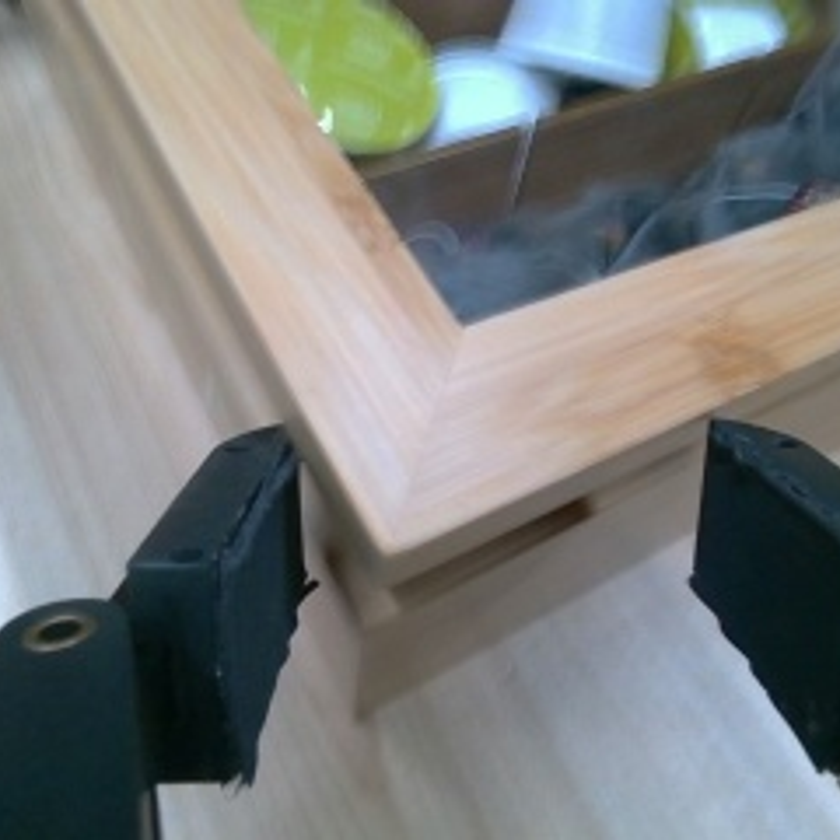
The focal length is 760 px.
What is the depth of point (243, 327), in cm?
9.6
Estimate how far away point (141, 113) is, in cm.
10.6
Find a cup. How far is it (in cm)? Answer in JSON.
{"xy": [589, 40], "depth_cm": 19.2}
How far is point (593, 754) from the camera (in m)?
0.17
